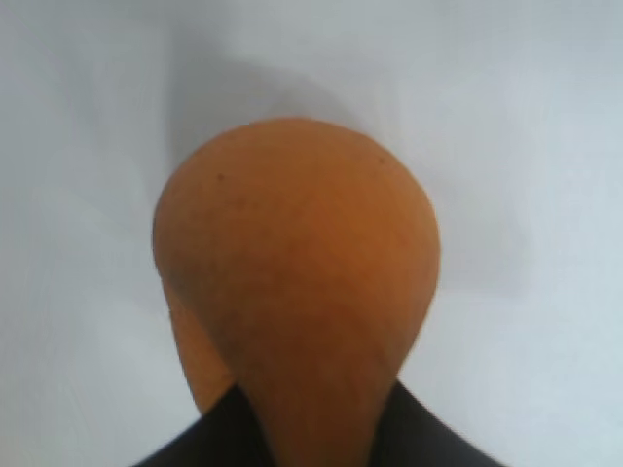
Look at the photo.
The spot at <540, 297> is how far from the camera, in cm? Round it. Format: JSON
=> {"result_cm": 14}
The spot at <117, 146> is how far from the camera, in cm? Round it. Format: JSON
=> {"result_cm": 15}
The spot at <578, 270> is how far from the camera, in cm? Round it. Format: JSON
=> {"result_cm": 14}
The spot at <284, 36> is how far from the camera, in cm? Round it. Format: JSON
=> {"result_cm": 13}
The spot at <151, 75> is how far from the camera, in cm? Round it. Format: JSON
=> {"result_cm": 14}
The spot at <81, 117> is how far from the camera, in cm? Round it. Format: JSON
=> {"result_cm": 14}
